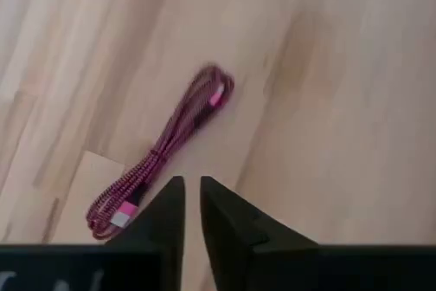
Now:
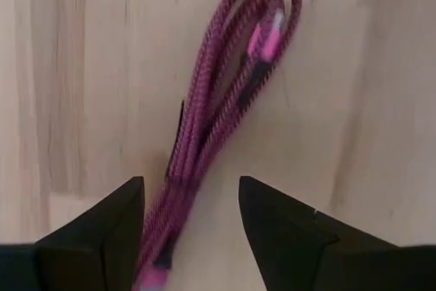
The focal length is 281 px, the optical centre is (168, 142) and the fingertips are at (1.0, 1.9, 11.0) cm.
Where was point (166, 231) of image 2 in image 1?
[140, 179]
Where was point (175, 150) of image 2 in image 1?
[158, 140]
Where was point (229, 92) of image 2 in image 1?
[191, 117]
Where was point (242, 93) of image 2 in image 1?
[197, 117]
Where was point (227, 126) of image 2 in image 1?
[185, 133]
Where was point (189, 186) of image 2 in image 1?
[160, 157]
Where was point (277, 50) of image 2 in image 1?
[218, 101]
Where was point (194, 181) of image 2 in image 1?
[163, 156]
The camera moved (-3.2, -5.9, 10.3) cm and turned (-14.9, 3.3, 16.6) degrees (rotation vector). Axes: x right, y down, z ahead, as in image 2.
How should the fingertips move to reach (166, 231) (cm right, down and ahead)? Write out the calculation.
Same point in image 1: (140, 179)
Lens distortion: small
Without the rotation = (140, 179) rotated by (14.9, -3.3, -16.6) degrees = (125, 115)
Disparity in y = 115 - 231 = -116 px
Pixels from centre = 115 - 142 = -27 px
Depth = (focal length * move down - pixels from centre * move ahead) / disparity = (281 * (-5.9) - (-27) * 10.3) / (-116) = (-1657.9 - (-278.1)) / (-116) = -1379.8 / (-116) = 11.9 cm
Right of the camera = (x - centre x) * depth / focal length = (166 - 168) * 11.9 / 281 = -0.1 cm
Down from the camera = (y - centre y) * depth / focal length = (231 - 142) * 11.9 / 281 = 3.8 cm
From the fingertips = (right, down, depth) - fingertips = (-0.1, 3.8, 11.9) - (1.0, 1.9, 11.0) = (-1.1, 1.9, 0.9) cm
Would closing now pinch that exact spot? no
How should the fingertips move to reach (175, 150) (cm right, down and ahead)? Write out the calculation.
Same point in image 1: (158, 140)
Lens distortion: small
Without the rotation = (158, 140) rotated by (14.9, -3.3, -16.6) degrees = (130, 72)
Disparity in y = 72 - 150 = -78 px
Pixels from centre = 72 - 142 = -70 px
Depth = (focal length * move down - pixels from centre * move ahead) / disparity = (281 * (-5.9) - (-70) * 10.3) / (-78) = (-1657.9 - (-721)) / (-78) = -936.9 / (-78) = 12.0 cm
Right of the camera = (x - centre x) * depth / focal length = (175 - 168) * 12.0 / 281 = 0.3 cm
Down from the camera = (y - centre y) * depth / focal length = (150 - 142) * 12.0 / 281 = 0.3 cm
From the fingertips = (right, down, depth) - fingertips = (0.3, 0.3, 12.0) - (1.0, 1.9, 11.0) = (-0.7, -1.6, 1.0) cm
Would closing now pinch that exact spot? no
